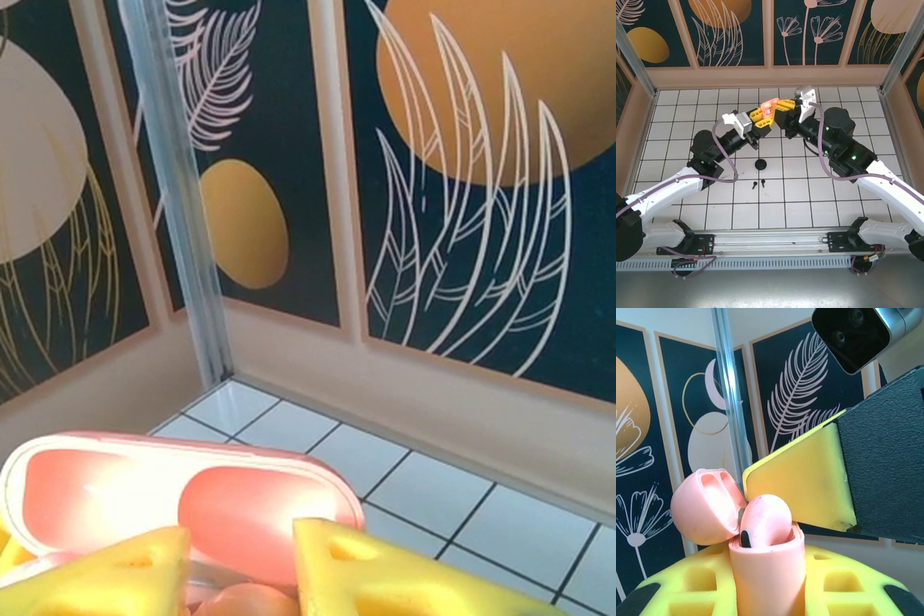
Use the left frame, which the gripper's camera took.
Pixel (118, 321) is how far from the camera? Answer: 830 millimeters.
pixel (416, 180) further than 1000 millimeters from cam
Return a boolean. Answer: False
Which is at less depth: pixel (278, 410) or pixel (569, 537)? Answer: Pixel (569, 537).
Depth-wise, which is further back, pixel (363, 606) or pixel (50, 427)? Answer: Pixel (50, 427).
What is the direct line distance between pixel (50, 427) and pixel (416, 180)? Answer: 537 millimeters.
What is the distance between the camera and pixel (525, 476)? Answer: 687 millimeters.
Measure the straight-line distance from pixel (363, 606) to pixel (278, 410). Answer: 779 millimeters.
